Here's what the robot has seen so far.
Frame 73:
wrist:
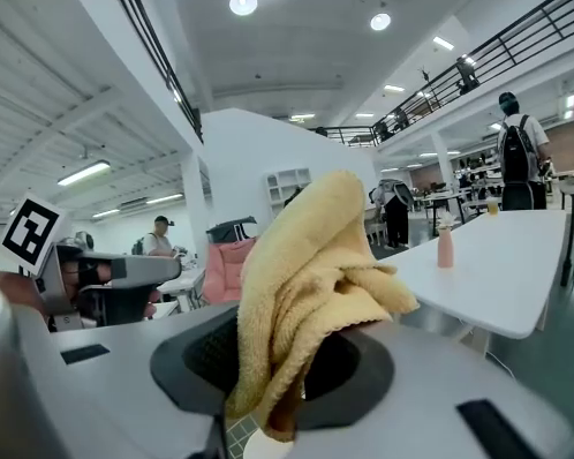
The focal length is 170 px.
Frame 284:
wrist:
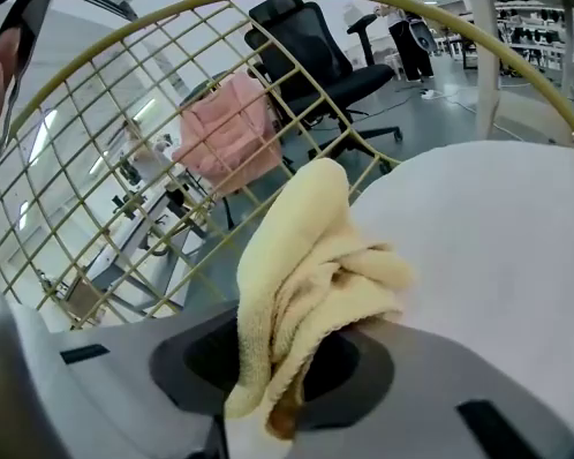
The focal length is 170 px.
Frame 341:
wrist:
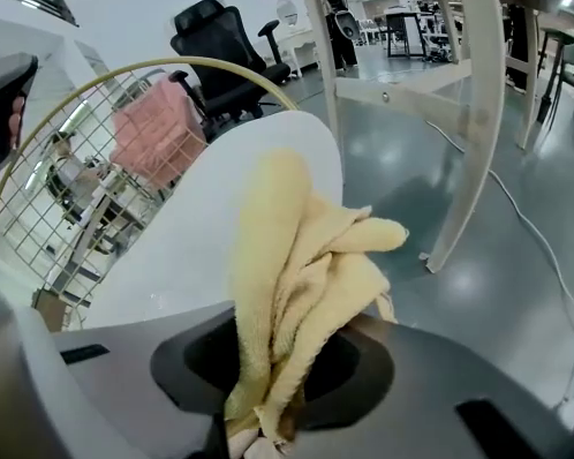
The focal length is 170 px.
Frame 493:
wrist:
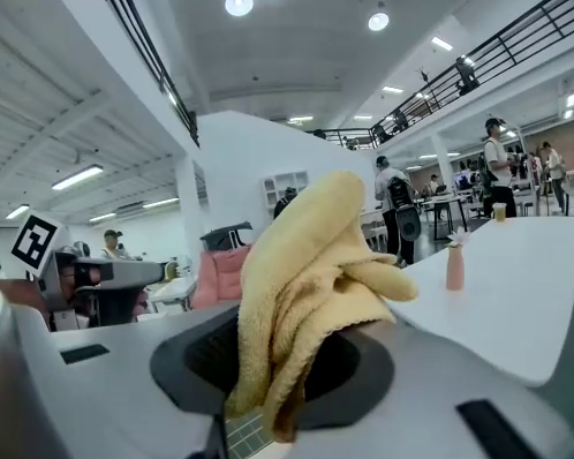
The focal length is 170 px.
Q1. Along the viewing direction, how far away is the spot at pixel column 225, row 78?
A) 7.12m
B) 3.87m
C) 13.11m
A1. B

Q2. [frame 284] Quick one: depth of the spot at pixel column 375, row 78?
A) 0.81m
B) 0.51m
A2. B

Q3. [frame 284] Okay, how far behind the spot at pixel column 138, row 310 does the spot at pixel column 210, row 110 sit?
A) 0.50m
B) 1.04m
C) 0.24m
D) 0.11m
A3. C

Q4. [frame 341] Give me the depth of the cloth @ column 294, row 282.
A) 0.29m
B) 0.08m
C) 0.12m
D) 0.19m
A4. B

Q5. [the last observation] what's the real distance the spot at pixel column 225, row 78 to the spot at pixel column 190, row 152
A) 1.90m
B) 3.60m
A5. B

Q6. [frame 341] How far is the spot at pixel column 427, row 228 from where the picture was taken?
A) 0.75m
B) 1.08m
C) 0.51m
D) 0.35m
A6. C

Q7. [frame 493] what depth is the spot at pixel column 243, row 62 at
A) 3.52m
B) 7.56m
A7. A

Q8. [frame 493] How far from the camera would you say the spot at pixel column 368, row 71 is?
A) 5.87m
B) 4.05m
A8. B

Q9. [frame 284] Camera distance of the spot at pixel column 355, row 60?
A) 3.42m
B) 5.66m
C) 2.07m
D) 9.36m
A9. C

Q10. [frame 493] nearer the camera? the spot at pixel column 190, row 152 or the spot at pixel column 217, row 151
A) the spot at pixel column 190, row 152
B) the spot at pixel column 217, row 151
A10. A

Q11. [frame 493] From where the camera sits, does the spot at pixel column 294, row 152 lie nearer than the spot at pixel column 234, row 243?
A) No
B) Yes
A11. A

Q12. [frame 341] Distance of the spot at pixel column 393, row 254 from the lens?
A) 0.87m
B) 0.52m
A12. B

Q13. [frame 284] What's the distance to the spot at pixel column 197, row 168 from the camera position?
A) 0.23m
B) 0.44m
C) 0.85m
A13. C

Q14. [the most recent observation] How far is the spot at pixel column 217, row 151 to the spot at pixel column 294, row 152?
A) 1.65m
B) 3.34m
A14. A

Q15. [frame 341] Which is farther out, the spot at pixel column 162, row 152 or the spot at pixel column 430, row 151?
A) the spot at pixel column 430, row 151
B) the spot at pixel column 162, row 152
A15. B

